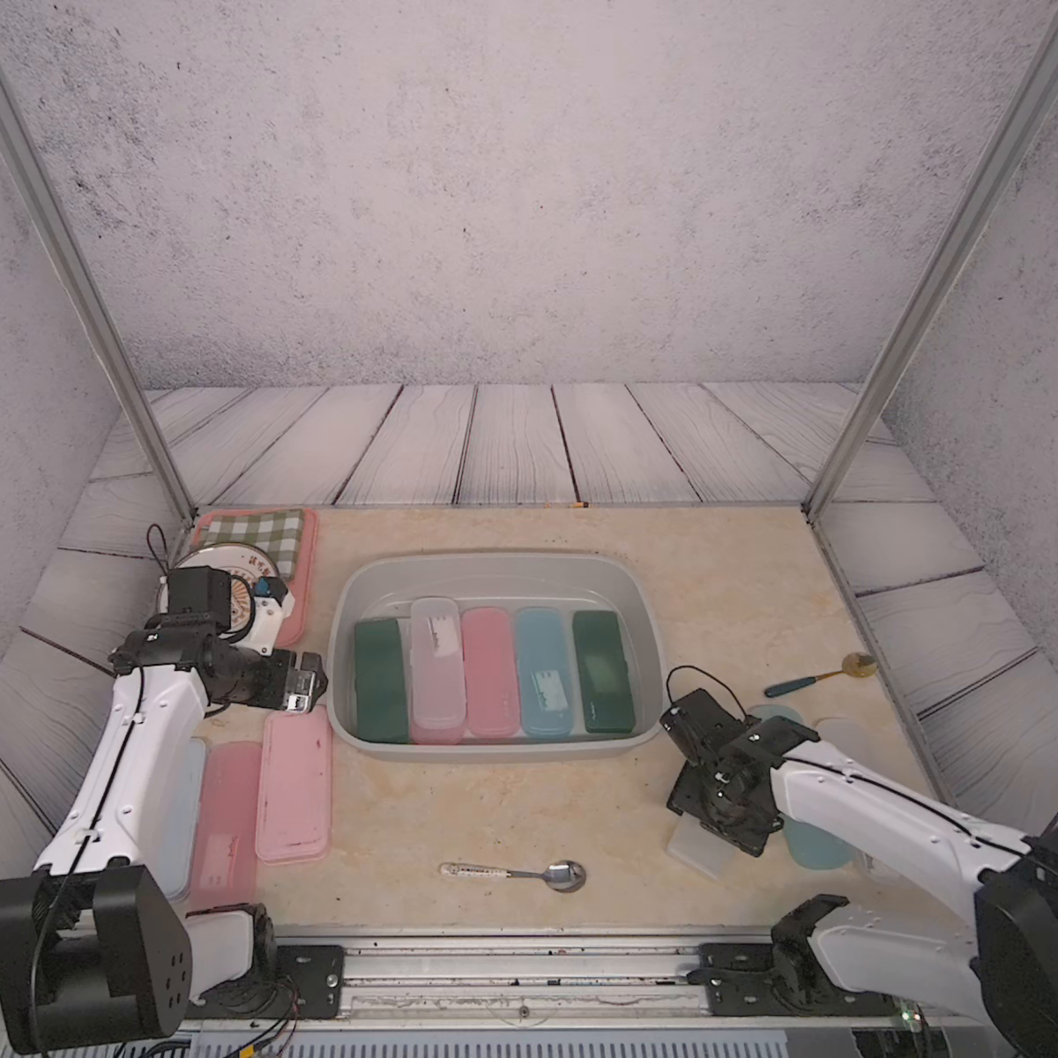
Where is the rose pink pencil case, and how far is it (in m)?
(225, 857), 0.824 m
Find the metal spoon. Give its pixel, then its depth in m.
(569, 876), 0.796 m
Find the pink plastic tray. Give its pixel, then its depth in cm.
(299, 589), 111.0 cm
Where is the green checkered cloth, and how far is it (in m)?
(275, 532), 1.185 m
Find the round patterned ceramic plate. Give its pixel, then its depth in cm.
(242, 563), 112.1 cm
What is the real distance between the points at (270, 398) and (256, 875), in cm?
71.1
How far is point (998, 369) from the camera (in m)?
0.84
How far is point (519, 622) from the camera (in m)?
1.06
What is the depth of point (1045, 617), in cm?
78.5
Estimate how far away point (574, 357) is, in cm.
104.2
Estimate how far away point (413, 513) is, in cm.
123.7
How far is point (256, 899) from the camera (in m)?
0.81
